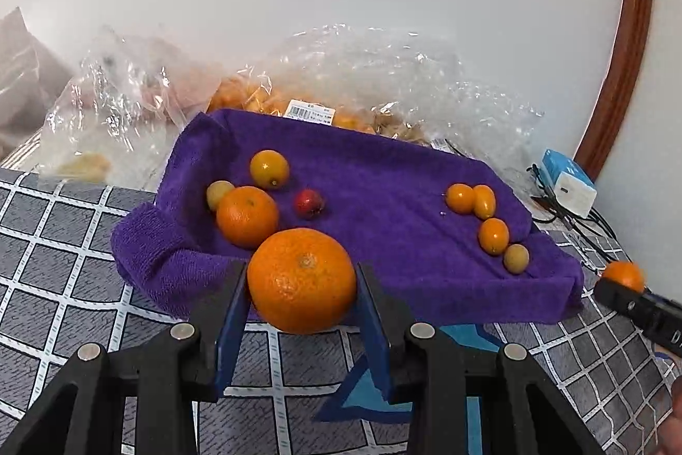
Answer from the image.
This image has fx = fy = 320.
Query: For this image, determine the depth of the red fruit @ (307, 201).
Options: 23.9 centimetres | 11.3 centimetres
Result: 23.9 centimetres
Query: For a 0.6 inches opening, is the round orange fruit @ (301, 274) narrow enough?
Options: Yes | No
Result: No
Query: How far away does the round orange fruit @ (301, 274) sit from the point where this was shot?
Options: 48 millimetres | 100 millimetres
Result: 100 millimetres
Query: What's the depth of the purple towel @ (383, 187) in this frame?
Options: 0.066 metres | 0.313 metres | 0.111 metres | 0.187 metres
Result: 0.313 metres
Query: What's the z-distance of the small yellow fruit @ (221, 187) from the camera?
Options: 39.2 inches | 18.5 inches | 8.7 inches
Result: 8.7 inches
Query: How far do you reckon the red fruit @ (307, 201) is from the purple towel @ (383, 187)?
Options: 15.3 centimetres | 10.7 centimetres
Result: 10.7 centimetres
